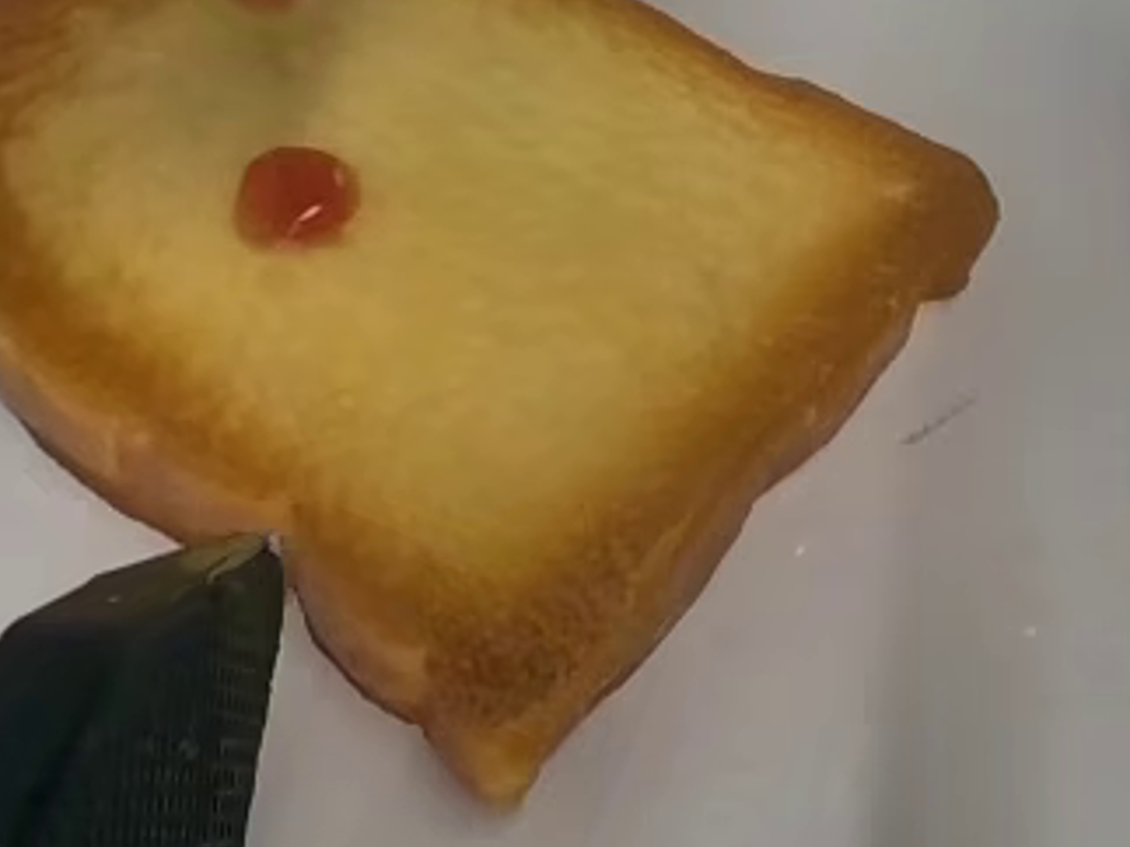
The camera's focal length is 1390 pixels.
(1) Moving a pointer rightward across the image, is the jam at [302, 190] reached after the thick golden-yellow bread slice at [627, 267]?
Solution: no
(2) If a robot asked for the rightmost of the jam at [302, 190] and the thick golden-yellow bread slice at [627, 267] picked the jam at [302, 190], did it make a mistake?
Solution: yes
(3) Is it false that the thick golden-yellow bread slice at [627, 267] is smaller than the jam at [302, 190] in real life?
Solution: yes
